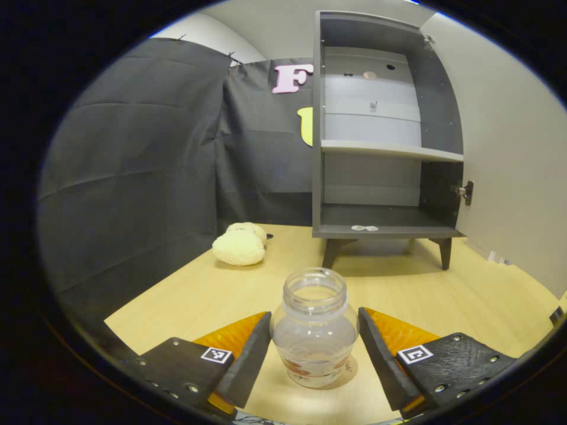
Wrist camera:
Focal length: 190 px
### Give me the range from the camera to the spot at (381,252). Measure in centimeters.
34.3

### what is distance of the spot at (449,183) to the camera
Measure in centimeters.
21.4

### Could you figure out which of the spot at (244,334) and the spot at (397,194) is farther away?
spot at (397,194)

